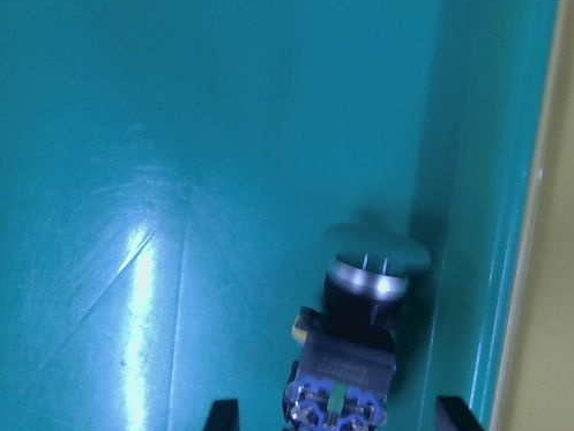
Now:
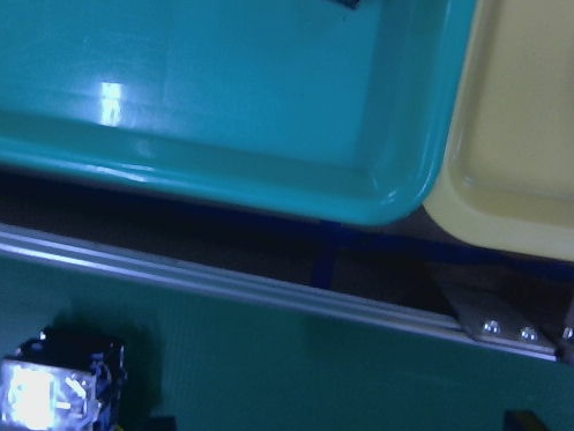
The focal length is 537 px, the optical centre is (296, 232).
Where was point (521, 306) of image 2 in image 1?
out of view
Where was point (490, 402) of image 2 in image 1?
out of view
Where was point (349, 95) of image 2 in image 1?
out of view
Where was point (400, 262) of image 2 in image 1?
out of view
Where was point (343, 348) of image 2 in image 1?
out of view
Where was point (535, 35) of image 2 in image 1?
out of view
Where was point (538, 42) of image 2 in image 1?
out of view
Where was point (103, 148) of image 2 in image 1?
out of view
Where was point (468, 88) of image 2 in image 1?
out of view
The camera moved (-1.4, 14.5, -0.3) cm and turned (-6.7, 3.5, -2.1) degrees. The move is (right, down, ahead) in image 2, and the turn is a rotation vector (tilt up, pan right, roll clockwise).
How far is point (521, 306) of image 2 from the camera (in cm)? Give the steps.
Same point in image 1: out of view, so can't triangulate
Estimated depth ~ 26.7 cm
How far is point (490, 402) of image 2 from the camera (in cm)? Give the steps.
Same point in image 1: out of view, so can't triangulate
Estimated depth ~ 20.3 cm
